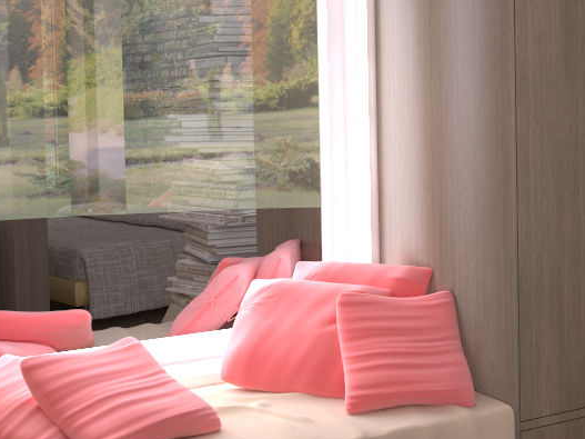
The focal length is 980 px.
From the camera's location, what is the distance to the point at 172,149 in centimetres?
285

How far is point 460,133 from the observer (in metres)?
2.69

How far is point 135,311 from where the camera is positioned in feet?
9.31

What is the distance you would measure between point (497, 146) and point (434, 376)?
61 centimetres

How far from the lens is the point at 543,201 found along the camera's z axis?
8.52 feet

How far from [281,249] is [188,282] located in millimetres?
322

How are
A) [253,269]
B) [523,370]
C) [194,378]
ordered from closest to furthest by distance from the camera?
1. [523,370]
2. [194,378]
3. [253,269]

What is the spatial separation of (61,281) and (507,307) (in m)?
1.20

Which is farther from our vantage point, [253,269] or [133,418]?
[253,269]

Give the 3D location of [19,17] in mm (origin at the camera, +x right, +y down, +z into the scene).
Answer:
(-734, -542, 2597)

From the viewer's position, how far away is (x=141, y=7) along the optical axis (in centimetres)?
276

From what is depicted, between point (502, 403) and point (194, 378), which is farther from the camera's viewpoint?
point (194, 378)

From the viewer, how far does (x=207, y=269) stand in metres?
2.93

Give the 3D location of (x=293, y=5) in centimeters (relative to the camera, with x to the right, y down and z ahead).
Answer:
(0, -66, 300)

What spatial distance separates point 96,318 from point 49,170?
0.44 m

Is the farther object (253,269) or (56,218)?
(253,269)

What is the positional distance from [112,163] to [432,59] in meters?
0.95

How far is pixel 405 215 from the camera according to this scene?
2.95 m

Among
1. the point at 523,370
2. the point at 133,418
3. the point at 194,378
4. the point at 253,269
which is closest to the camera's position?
the point at 133,418

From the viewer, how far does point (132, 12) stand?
275cm

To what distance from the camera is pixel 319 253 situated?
312 centimetres

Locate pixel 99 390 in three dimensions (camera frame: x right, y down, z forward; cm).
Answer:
(-45, 40, 233)

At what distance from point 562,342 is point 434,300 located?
351 millimetres
